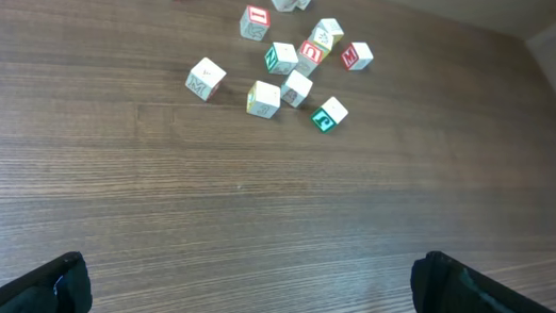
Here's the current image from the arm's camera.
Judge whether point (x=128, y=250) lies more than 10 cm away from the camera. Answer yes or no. yes
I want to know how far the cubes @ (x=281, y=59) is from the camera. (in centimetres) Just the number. 43.0
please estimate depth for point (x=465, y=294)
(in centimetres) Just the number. 8.0
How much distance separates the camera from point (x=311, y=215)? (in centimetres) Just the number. 39.0
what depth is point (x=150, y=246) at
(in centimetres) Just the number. 29.9
